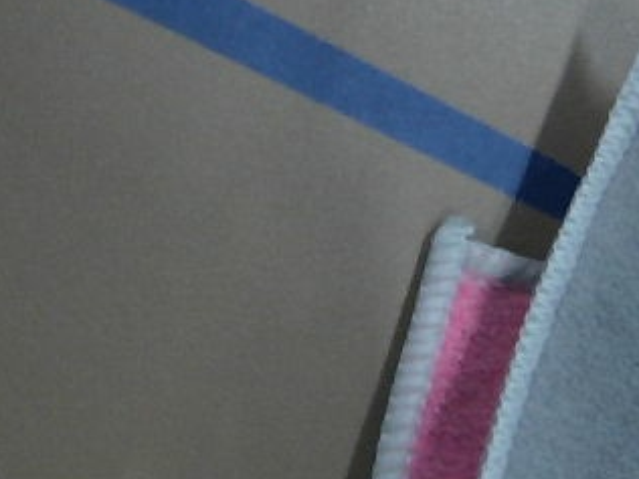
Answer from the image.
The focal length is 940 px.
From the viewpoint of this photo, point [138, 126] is 15.1 cm away.
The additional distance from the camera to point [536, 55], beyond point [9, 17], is 3.1 cm.
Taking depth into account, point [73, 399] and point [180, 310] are 2.1 cm apart.
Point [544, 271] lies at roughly 17.4 cm from the camera.
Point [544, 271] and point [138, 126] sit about 7.8 cm from each other.
